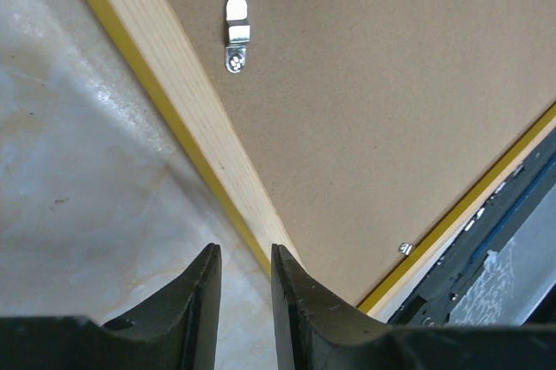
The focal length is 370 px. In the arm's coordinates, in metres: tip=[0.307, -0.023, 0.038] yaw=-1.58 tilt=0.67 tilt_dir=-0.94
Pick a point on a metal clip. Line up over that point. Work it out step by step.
Metal clip: pixel (238, 34)
Where the gripper would land: (213, 224)
Error right in the image: about 0.005 m
Error up in the image: about 0.079 m
Image right, in the arm's axes = (cos(yaw), sin(yaw)) = (cos(-1.58), sin(-1.58)) = (-0.009, -1.000)
Image up, in the arm's axes = (-sin(yaw), cos(yaw)) = (1.000, -0.009)
Move = error right * image right + error up * image up = 0.005 * (-0.009, -1.000) + 0.079 * (1.000, -0.009) = (0.079, -0.006) m
Target = tip + move = (0.307, -0.023) + (0.079, -0.006) = (0.386, -0.029) m
Distance to move = sqrt(0.079^2 + (-0.006)^2) = 0.079 m
Lined up before moving (within 0.02 m)? 0.079 >= 0.02, so no
